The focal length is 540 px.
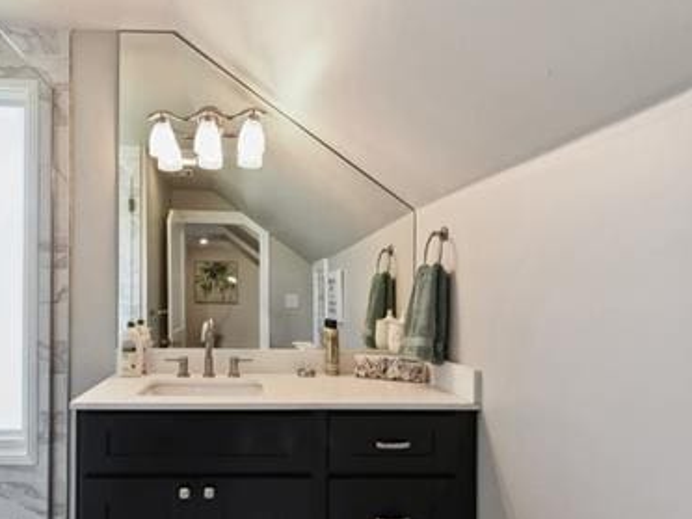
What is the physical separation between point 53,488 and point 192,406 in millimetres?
1055

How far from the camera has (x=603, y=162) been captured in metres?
1.23

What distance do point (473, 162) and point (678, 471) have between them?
95 centimetres

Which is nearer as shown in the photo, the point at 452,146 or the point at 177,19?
the point at 452,146

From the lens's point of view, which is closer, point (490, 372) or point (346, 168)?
point (490, 372)

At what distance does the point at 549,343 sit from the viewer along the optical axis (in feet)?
4.61

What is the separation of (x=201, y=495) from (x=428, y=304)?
995mm

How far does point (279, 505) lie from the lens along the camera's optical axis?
1.61m

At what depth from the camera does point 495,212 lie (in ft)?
5.52

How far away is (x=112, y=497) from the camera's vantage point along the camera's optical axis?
1.49 metres

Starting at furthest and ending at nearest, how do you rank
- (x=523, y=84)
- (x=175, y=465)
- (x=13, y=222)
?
(x=13, y=222), (x=175, y=465), (x=523, y=84)

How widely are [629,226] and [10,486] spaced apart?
2330 millimetres

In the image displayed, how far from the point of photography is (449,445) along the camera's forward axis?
1.73 meters

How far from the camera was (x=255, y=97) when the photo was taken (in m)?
2.31

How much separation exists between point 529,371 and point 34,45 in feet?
7.46

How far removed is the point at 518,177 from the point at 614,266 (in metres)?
0.45

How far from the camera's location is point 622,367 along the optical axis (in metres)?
1.16

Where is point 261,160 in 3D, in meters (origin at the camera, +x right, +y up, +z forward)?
(-0.37, 0.42, 2.31)

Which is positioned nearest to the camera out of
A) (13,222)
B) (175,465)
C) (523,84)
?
(523,84)

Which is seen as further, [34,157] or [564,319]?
[34,157]

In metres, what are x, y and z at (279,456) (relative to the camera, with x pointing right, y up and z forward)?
(-0.21, -0.61, 1.62)

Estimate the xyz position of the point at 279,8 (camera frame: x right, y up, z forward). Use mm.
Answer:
(-194, 696, 1549)

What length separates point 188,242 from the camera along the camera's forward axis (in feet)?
7.27
